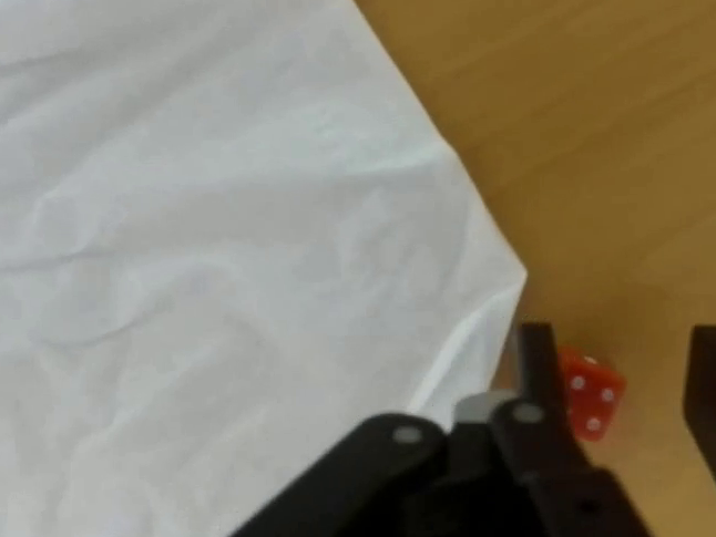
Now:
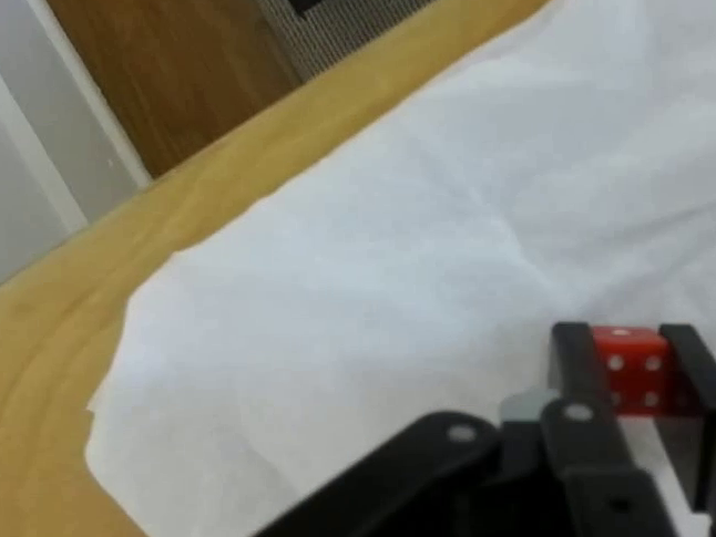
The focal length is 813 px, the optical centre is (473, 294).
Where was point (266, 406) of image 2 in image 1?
out of view
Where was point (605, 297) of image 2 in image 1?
out of view
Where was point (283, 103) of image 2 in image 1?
out of view
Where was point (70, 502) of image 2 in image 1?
out of view
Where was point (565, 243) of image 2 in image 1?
out of view
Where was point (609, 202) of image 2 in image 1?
out of view
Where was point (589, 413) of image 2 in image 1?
on the gripper
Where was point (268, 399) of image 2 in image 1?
out of view
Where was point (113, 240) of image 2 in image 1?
out of view
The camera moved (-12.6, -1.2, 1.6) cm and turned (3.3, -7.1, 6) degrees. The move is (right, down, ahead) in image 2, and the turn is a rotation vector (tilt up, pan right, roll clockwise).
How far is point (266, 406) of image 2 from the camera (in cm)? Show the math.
Same point in image 1: out of view, so can't triangulate
Depth ≈ 18.0 cm
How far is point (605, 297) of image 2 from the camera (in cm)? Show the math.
Same point in image 1: out of view, so can't triangulate
Depth ≈ 17.4 cm
